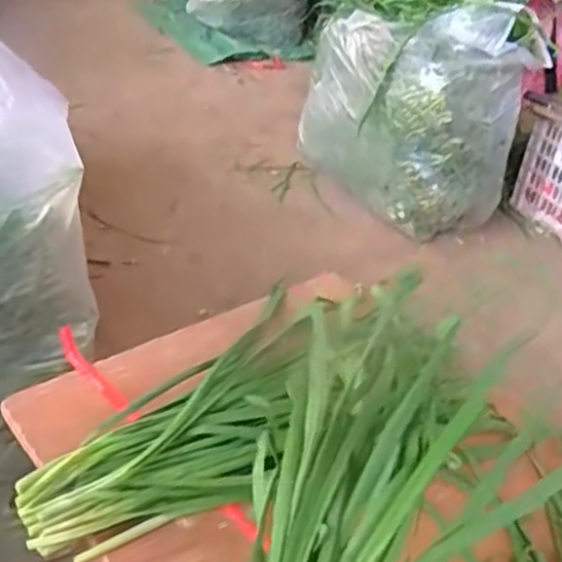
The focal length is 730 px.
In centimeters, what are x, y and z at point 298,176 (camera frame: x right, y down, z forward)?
(4.6, -27.6, 192.4)

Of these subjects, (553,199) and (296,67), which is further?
(296,67)

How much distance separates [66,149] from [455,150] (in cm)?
103.9

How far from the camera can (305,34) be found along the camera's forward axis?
276.8 cm

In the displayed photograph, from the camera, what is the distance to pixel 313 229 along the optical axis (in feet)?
5.92

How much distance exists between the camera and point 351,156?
180.5 centimetres

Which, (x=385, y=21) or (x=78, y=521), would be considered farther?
(x=385, y=21)

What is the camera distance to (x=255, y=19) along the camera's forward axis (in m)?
2.70

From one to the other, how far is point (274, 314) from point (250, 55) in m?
2.15

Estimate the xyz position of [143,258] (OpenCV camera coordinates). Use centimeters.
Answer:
(-30.4, -5.0, 160.8)

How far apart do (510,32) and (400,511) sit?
52.97 inches

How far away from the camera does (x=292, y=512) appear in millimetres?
404

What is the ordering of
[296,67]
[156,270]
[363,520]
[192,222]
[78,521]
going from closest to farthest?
1. [363,520]
2. [78,521]
3. [156,270]
4. [192,222]
5. [296,67]

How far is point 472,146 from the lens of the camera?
5.280 feet

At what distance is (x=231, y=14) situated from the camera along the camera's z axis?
2.72m

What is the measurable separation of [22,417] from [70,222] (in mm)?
248

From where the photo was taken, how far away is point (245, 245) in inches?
69.11

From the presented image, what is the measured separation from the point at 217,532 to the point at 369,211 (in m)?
1.32

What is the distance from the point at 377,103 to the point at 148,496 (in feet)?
4.14

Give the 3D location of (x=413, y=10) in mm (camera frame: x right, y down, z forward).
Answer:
(296, -604, 1633)

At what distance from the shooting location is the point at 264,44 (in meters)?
2.76

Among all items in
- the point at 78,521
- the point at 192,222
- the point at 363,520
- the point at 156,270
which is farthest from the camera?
the point at 192,222

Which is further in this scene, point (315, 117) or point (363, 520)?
point (315, 117)
